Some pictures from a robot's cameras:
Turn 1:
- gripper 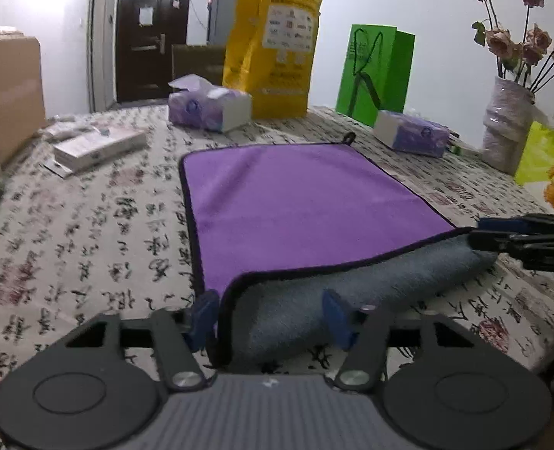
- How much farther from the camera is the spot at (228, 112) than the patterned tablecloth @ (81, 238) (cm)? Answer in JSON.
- {"value_cm": 25.2}
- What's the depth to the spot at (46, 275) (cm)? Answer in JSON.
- {"value_cm": 17.5}
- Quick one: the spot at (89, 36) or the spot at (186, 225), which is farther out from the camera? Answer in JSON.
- {"value": "spot at (89, 36)"}
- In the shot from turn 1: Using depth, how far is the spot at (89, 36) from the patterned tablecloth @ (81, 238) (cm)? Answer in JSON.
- {"value_cm": 376.1}
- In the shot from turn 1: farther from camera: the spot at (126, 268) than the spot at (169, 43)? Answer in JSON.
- {"value": false}
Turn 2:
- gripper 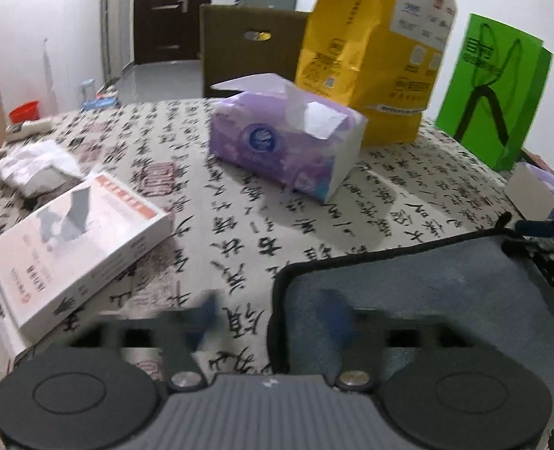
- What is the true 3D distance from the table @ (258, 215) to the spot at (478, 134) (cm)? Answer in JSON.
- {"value_cm": 46.5}
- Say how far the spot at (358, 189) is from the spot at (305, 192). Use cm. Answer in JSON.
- {"value_cm": 6.4}
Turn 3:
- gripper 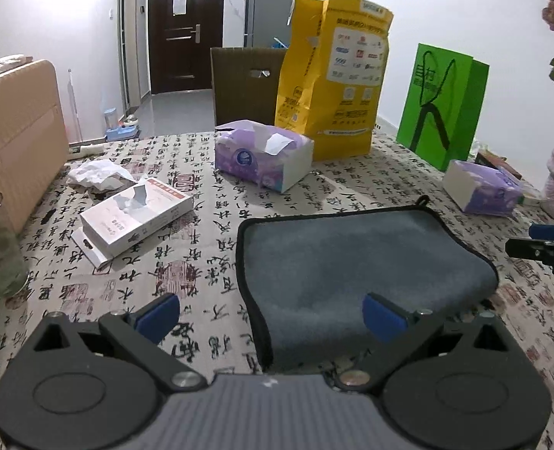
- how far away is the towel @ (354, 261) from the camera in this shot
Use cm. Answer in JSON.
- {"value_cm": 30.3}
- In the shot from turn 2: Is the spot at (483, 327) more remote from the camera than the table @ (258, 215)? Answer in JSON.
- {"value": false}
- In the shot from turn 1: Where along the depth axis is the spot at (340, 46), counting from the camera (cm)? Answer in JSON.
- {"value_cm": 140.1}
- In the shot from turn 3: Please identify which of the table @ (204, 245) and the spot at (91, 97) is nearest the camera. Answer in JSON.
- {"value": "table @ (204, 245)"}
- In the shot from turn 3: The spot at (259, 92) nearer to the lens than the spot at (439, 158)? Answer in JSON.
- {"value": false}
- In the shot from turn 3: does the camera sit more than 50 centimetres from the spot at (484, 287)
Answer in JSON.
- {"value": false}
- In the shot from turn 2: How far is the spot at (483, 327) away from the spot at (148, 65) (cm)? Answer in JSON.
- {"value_cm": 461.1}
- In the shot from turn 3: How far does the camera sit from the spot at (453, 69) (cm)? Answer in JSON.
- {"value_cm": 46.3}
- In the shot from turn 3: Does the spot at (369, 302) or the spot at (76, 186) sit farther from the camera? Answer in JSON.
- {"value": "spot at (76, 186)"}
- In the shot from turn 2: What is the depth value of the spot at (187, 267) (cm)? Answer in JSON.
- {"value_cm": 18.9}
